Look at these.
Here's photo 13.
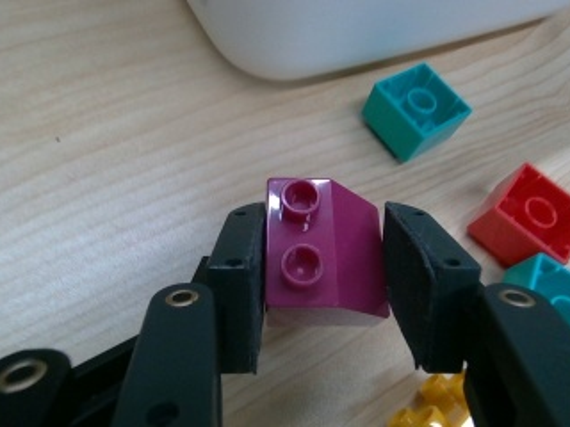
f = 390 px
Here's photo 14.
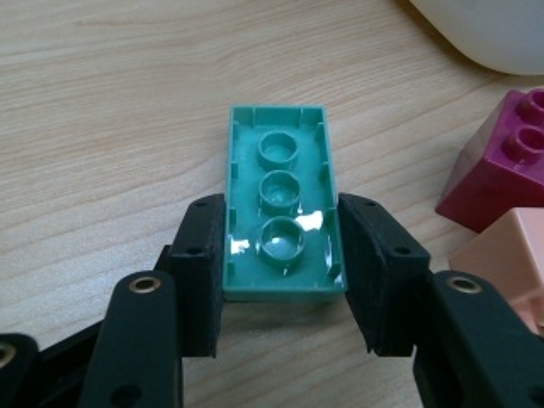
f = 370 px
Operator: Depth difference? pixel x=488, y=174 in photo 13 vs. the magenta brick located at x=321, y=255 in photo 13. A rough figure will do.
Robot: The gap is 9cm.
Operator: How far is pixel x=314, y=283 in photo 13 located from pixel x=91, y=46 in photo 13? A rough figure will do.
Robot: Straight line: 15cm.
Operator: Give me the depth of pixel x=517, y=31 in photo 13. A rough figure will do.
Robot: I'd say 24cm.
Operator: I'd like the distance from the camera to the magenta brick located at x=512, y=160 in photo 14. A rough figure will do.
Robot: The camera is 10cm from the magenta brick located at x=512, y=160 in photo 14.
